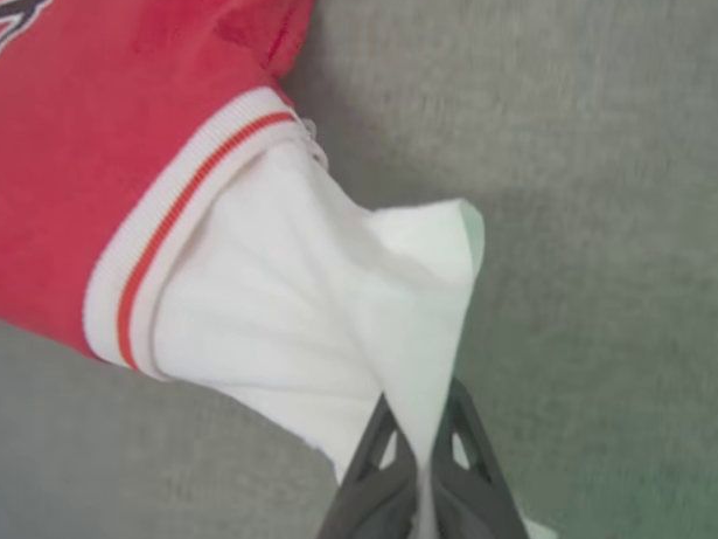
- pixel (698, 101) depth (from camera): 0.14 m.
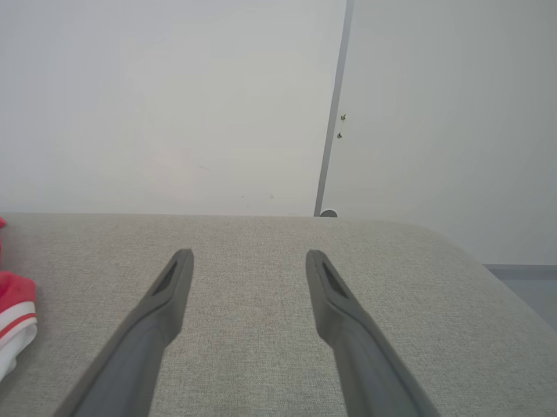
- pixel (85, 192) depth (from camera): 0.56 m.
